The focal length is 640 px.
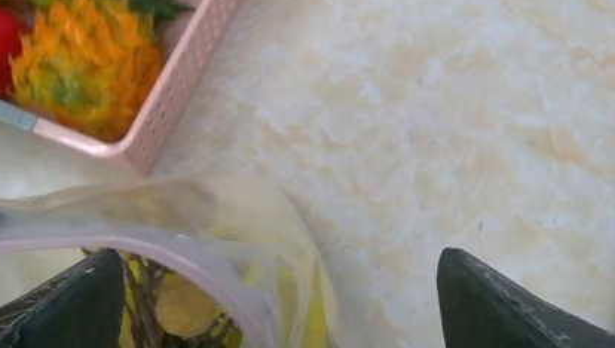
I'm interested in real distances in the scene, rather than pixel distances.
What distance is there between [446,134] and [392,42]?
3.67 inches

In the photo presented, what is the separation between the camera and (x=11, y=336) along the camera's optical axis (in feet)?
0.299

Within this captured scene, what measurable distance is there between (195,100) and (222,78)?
0.029 m

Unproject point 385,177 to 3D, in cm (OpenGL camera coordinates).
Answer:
(6.0, -0.3, -50.0)

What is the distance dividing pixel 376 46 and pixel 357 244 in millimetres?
172

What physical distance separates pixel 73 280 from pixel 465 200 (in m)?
0.410

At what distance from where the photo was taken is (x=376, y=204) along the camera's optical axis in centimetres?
49.2

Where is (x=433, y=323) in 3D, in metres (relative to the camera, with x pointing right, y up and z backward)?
(0.090, -0.107, -0.461)

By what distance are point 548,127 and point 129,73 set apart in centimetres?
32.7

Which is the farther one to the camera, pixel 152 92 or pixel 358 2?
pixel 358 2

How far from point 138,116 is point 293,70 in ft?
0.503

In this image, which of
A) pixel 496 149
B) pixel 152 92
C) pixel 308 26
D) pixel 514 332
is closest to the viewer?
pixel 514 332

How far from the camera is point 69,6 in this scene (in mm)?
444

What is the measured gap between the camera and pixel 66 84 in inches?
16.58

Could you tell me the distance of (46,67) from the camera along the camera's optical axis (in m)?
0.420

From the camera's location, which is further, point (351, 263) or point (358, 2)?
point (358, 2)

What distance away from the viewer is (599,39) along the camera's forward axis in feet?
1.797

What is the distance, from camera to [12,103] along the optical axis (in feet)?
1.539

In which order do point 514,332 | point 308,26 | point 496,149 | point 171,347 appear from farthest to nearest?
point 308,26
point 496,149
point 171,347
point 514,332

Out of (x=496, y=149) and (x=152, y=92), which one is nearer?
(x=152, y=92)

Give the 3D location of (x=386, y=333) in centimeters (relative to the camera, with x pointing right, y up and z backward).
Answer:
(5.6, -11.3, -45.8)

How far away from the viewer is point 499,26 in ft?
1.805

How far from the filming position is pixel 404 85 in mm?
528
